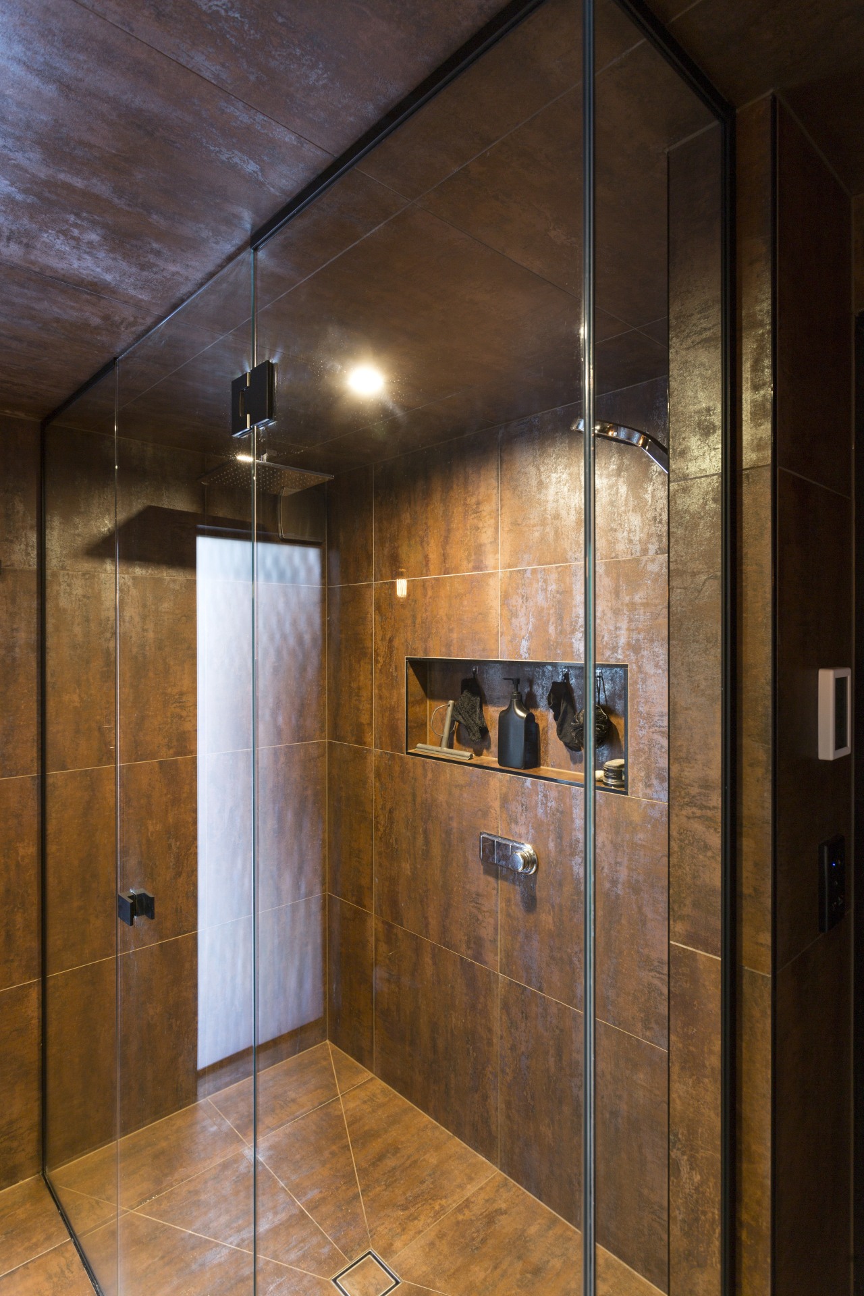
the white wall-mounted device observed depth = 117.4 cm.
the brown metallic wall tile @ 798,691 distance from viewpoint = 111.6 cm.
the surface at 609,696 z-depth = 90.1 cm.
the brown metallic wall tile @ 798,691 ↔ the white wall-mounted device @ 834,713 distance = 10.4 cm.
